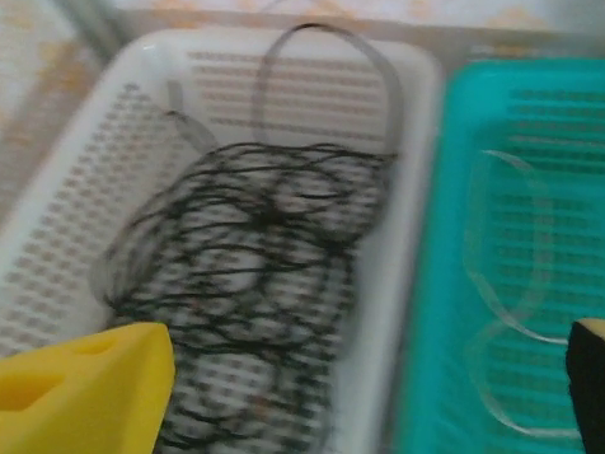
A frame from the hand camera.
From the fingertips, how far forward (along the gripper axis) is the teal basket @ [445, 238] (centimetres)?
17.0 centimetres
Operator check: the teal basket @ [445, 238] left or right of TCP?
right
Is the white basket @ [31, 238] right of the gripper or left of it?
left
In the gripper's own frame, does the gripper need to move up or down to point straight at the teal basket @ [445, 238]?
down
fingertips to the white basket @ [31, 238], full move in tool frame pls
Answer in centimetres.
22.5 centimetres to the left; 12.1 centimetres down; 20.8 centimetres forward
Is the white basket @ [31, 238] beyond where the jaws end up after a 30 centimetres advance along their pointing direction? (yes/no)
no
